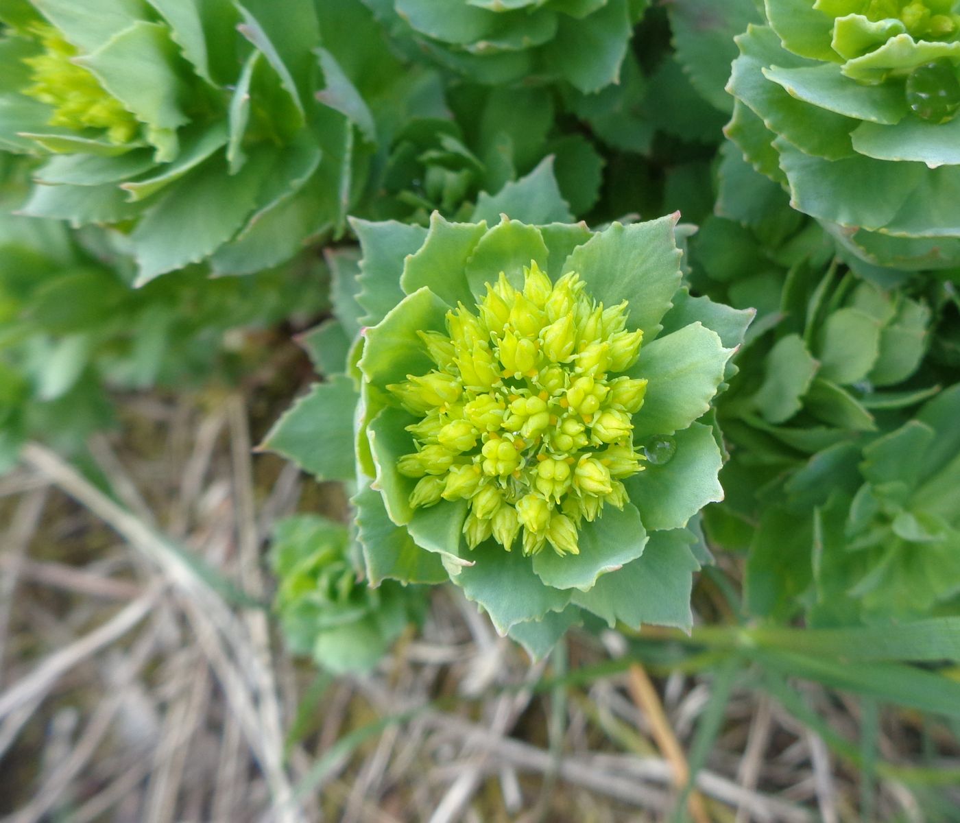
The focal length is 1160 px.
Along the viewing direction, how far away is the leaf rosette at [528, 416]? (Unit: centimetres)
13.4 centimeters
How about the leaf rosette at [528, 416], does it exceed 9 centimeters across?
No
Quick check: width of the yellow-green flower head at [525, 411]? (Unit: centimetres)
2.9 centimeters
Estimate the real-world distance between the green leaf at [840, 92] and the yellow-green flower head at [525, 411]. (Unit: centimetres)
5.4 centimeters
